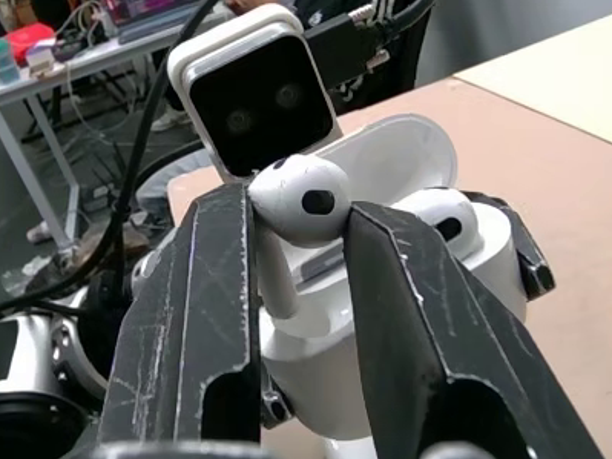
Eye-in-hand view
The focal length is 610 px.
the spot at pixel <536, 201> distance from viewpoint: 49 cm
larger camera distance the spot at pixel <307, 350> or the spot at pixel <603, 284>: the spot at pixel <603, 284>
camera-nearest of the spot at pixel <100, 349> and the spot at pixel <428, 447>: the spot at pixel <428, 447>
